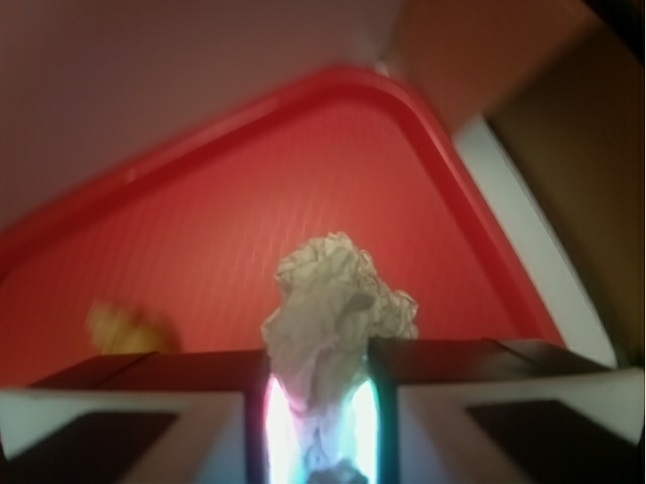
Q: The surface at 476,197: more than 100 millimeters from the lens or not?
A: Yes
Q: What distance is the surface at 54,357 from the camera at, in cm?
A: 19.4 centimeters or so.
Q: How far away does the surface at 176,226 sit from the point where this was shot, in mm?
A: Estimated at 203 millimeters.
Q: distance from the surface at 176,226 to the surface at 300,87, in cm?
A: It's about 11.5 centimeters.
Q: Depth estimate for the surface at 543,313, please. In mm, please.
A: Close to 197 millimeters.
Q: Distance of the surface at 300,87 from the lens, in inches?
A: Depth: 8.0 inches.
